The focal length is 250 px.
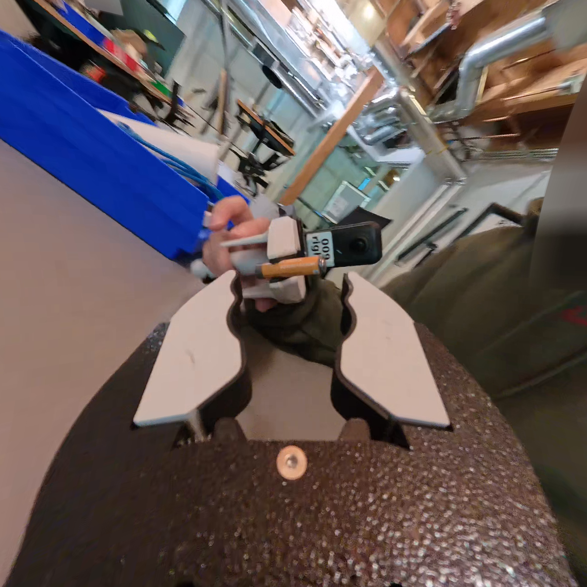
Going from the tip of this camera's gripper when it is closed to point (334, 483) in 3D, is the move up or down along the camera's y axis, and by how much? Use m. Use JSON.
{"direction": "down", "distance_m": 0.046}

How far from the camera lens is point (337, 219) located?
2.043m

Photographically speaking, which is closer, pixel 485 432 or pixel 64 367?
pixel 485 432

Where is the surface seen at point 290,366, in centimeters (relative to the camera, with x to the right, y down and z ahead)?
(-0.4, 9.6, 32.2)

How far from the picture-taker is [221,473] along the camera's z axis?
4.7 centimetres

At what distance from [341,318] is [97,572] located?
90 mm

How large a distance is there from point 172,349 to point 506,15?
13.757ft

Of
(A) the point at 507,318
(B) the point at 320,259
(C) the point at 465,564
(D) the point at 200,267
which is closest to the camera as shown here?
(C) the point at 465,564

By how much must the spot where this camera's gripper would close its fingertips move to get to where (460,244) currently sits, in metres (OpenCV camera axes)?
(0.259, -0.066, 0.238)

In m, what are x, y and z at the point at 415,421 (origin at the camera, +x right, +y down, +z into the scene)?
(0.030, 0.031, 0.060)

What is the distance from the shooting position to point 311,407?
285mm

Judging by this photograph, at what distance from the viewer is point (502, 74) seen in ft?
8.639

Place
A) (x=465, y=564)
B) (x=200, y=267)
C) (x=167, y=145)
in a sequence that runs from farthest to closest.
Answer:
(x=167, y=145), (x=200, y=267), (x=465, y=564)

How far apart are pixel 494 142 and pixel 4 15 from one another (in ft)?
17.104

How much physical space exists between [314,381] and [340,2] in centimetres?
399.5

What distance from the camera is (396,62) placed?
298.6cm

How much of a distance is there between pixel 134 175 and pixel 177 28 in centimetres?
674.2

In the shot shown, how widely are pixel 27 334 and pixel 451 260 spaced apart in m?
0.462

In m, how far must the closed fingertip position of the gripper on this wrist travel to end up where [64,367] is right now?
0.155

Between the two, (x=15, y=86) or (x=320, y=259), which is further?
(x=15, y=86)

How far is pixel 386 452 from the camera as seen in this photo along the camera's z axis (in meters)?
0.050

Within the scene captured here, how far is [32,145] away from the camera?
0.291 metres

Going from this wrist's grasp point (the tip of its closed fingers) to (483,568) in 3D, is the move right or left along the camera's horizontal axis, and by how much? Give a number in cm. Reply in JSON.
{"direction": "right", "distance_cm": 2.9}

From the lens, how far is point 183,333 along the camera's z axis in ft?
0.278

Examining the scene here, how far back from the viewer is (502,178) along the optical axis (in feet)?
10.575

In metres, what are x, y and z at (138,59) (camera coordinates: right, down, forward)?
(-1.844, -2.789, 2.938)
